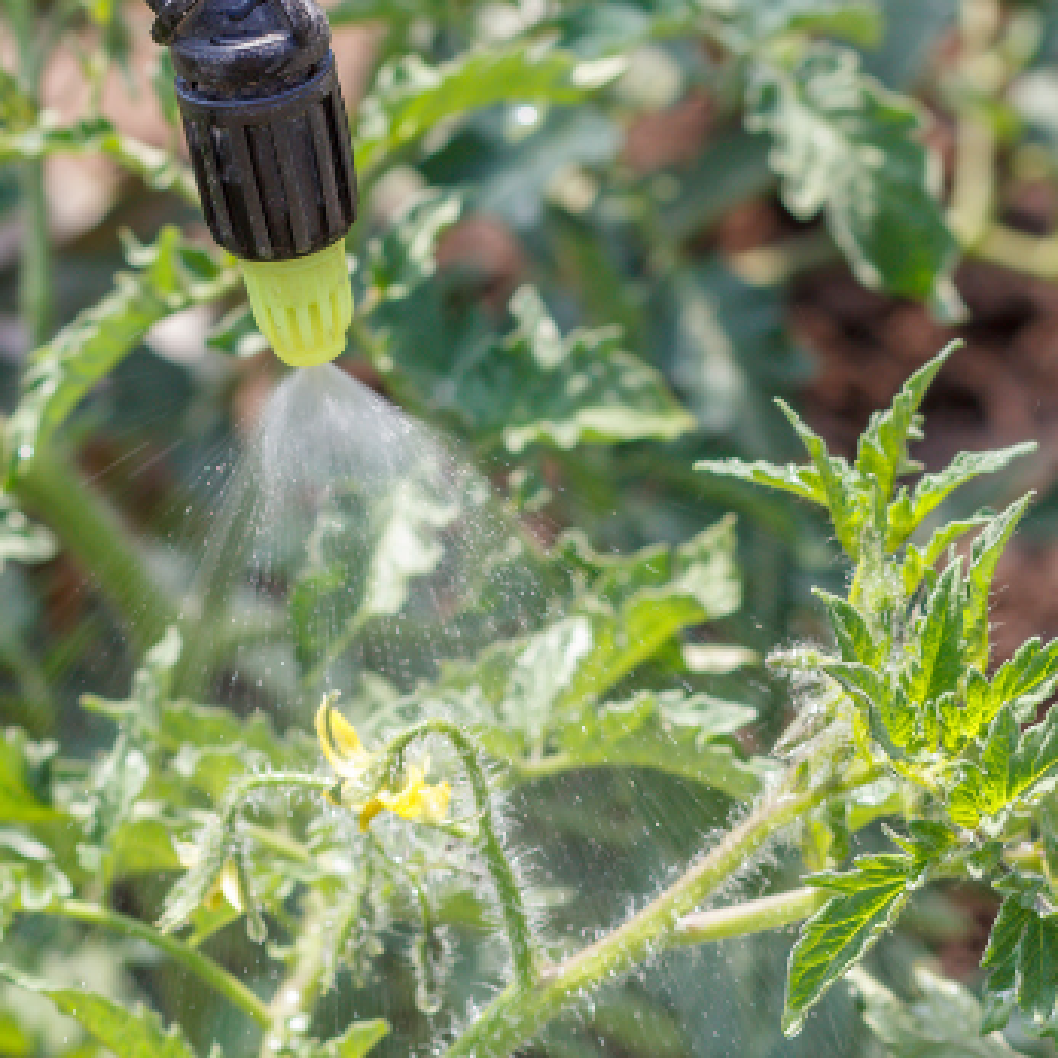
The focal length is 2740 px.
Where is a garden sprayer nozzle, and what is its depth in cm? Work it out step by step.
Pixel: (303, 306)
Edge pixels: (288, 260), (318, 364)
Span in pixels = sqrt((318 - 288)^2 + (364 - 260)^2) = 108 px
Real span ≈ 1.6 cm
Depth = focal length * real span / span in pixels = 2740 * 1.6 / 108 = 40.6 cm
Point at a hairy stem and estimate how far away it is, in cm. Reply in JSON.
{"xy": [553, 1001], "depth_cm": 41.6}
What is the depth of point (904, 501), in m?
0.397
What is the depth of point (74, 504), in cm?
59.6
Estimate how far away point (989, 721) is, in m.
0.382
